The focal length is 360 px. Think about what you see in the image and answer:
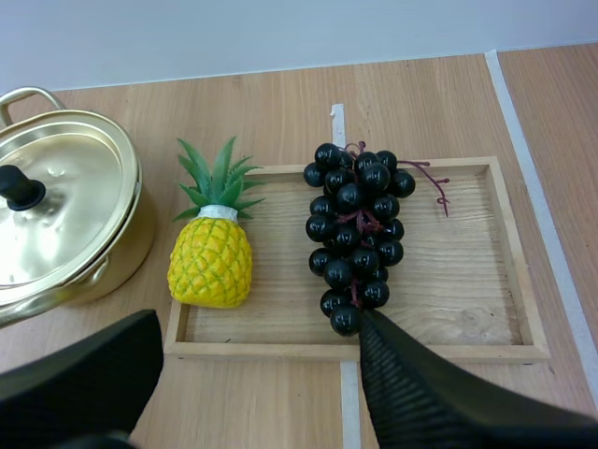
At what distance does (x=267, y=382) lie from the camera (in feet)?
0.870

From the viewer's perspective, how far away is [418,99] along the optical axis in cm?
36.5

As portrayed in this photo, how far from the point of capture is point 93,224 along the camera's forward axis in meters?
0.258

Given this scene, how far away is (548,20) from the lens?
35.0 centimetres

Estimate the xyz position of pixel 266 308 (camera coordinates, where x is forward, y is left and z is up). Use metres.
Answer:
(0.281, 0.028, -0.062)

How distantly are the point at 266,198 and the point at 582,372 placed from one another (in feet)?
0.878

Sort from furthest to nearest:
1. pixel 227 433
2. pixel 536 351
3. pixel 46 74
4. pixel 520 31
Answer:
pixel 46 74 > pixel 520 31 > pixel 227 433 > pixel 536 351

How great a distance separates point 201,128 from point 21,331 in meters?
0.247

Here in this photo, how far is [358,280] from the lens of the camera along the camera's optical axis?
0.835ft

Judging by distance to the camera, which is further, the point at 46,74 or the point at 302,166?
the point at 46,74

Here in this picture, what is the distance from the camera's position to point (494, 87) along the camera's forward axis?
360 mm

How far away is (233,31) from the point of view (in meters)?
0.364

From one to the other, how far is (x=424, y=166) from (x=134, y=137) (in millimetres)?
301

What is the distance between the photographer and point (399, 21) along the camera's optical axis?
35.2cm

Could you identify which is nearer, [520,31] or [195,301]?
[195,301]

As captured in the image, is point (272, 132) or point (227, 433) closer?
point (227, 433)

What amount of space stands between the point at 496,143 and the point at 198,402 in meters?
0.335

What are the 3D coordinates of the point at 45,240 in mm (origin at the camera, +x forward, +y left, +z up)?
(255, 184, -9)

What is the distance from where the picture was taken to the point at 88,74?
0.417 m

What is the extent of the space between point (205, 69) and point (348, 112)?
0.175 meters

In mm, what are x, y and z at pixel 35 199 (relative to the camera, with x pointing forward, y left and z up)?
(267, 200, 21)

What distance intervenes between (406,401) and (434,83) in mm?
366

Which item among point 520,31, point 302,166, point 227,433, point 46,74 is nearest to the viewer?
point 227,433
